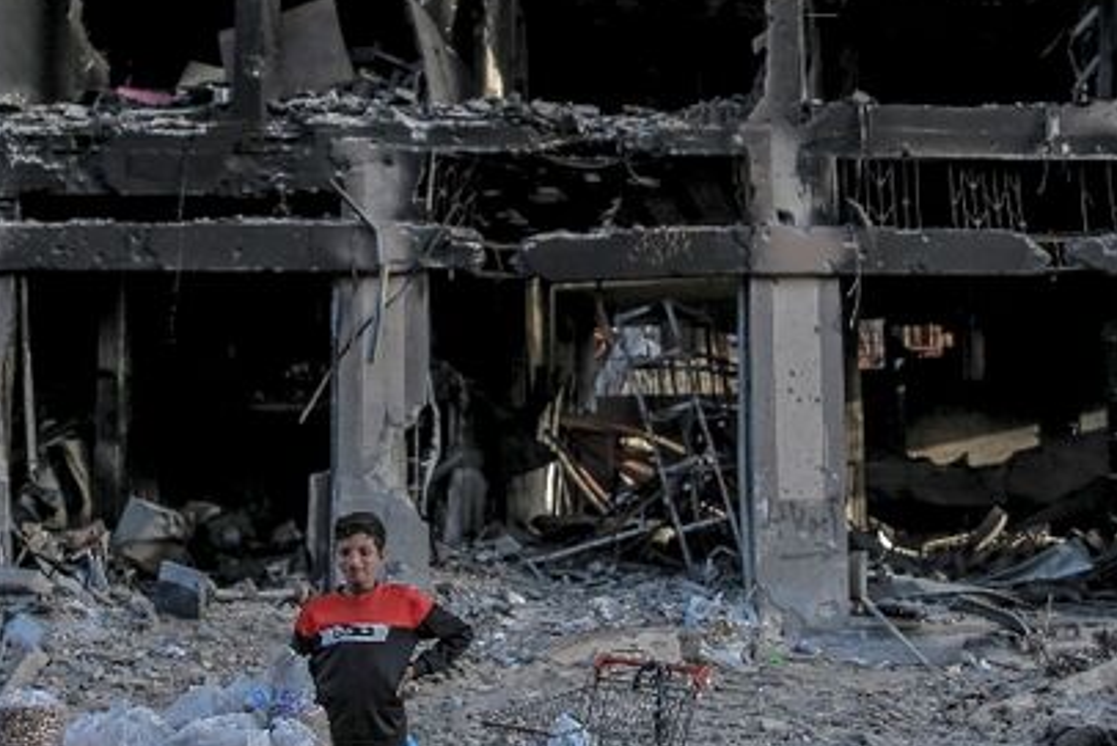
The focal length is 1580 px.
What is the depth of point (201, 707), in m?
5.125
